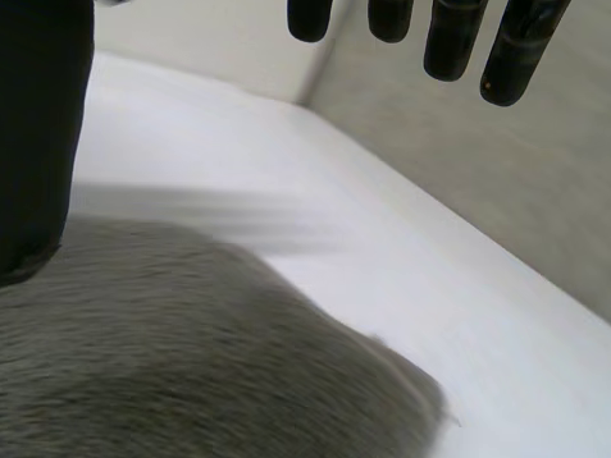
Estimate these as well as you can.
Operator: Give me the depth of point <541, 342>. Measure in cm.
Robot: 47.8 cm
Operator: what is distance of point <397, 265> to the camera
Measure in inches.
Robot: 18.7 in
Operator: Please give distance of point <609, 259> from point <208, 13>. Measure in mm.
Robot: 640 mm
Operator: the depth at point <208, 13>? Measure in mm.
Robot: 741 mm
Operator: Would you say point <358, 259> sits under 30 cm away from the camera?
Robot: no
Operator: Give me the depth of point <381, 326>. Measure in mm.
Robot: 367 mm
